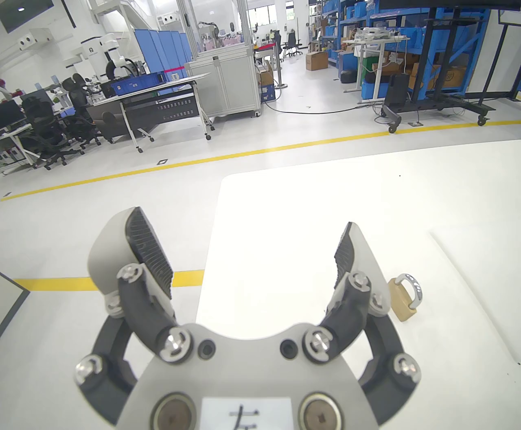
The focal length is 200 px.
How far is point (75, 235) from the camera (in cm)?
163.3
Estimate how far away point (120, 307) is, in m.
0.08
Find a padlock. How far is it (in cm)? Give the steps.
Position in the image: (401, 304)
Edge pixels: (403, 273), (409, 318)
Apparent size = √((409 − 403)² + (318 − 273)²) = 45 px
True size ≈ 5.4 cm
Distance = focal length × true size / apparent size = 200 × 5.4 / 45 = 24.0 cm
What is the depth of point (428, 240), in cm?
29.8
